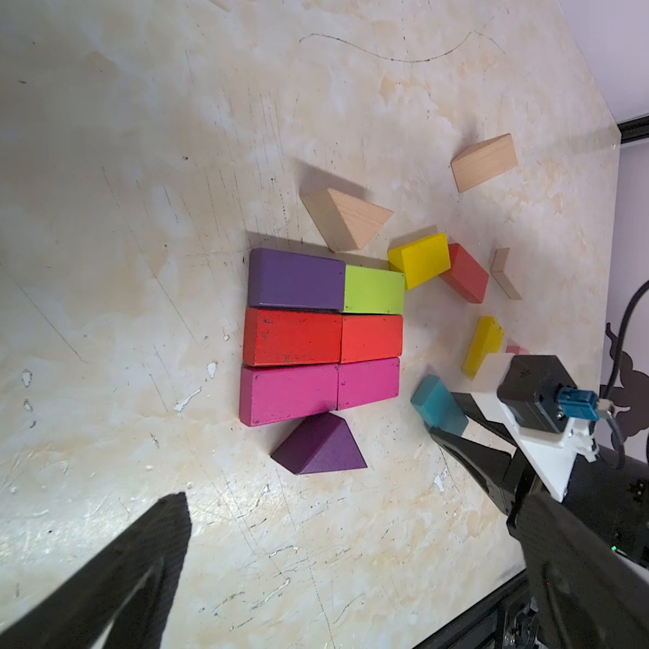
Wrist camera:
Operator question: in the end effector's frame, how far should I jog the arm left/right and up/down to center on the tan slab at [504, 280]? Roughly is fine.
right by 17 cm / down by 6 cm
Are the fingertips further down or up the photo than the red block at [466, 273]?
down
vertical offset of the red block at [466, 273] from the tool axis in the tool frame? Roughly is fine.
down by 3 cm
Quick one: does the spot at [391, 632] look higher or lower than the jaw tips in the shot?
lower
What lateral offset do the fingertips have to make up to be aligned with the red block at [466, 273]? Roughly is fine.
right by 11 cm
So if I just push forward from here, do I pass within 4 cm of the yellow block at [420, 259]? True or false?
false
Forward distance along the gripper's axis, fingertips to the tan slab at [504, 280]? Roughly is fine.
roughly 30 cm
